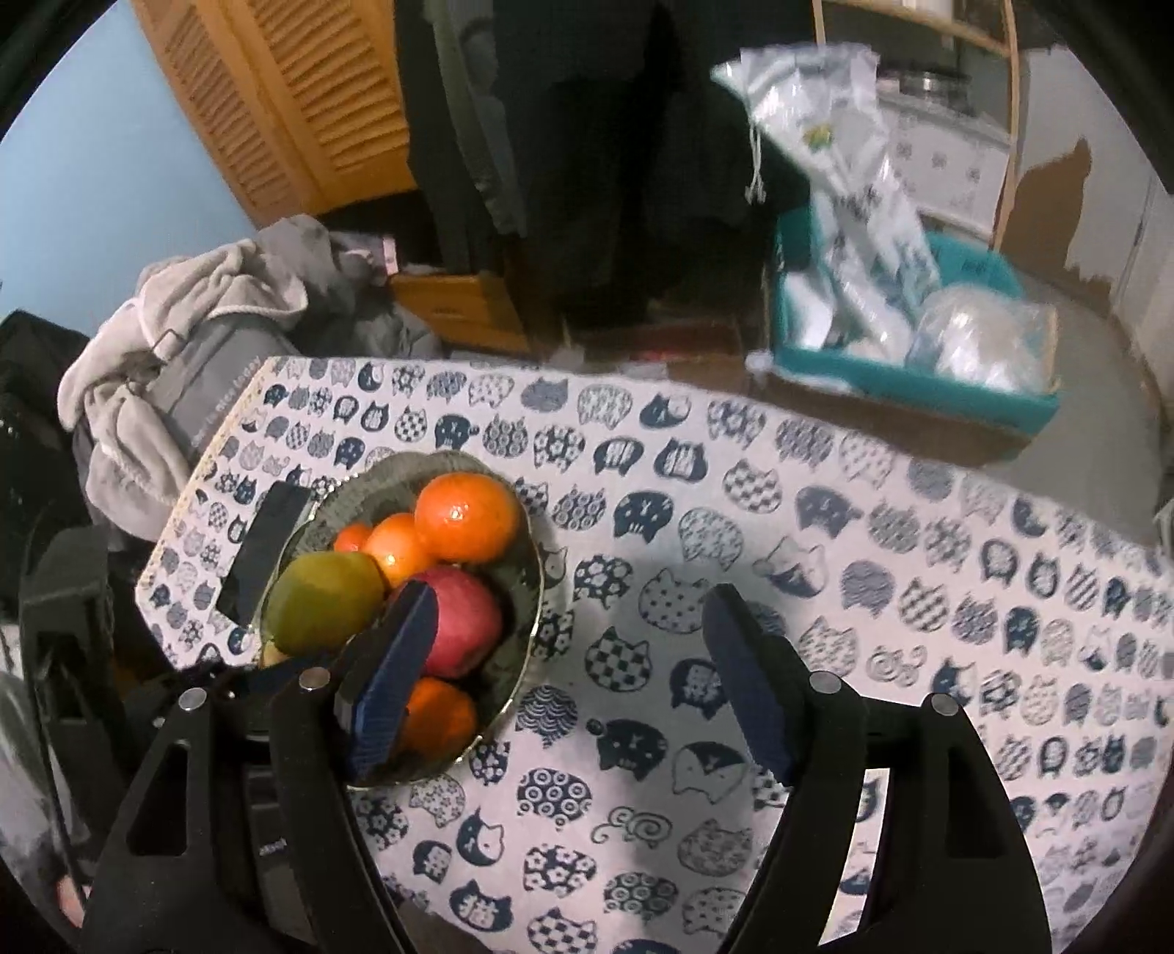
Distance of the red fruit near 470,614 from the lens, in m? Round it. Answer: 0.24 metres.
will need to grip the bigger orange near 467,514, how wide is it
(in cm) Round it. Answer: 6 centimetres.
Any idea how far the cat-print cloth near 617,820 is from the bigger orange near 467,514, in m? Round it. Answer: 0.20 metres.
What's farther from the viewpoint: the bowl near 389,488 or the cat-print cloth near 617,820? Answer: The bowl.
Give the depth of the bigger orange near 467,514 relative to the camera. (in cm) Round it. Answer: 25 centimetres.
